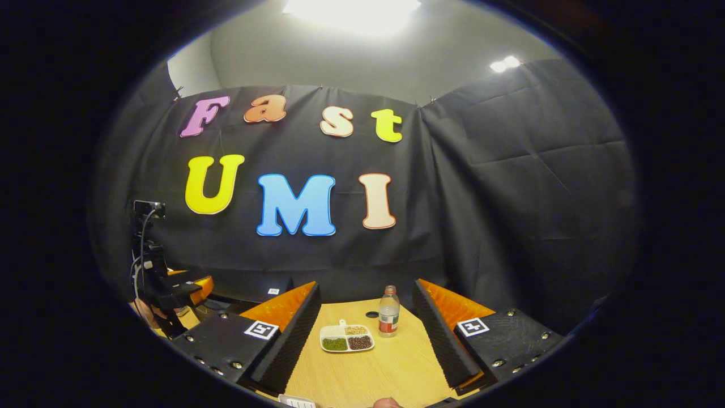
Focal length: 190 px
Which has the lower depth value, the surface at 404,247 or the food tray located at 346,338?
the food tray located at 346,338
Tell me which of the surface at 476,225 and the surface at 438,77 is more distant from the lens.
the surface at 438,77
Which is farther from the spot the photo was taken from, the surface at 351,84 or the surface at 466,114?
the surface at 351,84
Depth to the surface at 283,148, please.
731 mm
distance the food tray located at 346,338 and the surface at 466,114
1284 mm
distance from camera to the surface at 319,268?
704 mm
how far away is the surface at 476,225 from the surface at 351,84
1364 mm
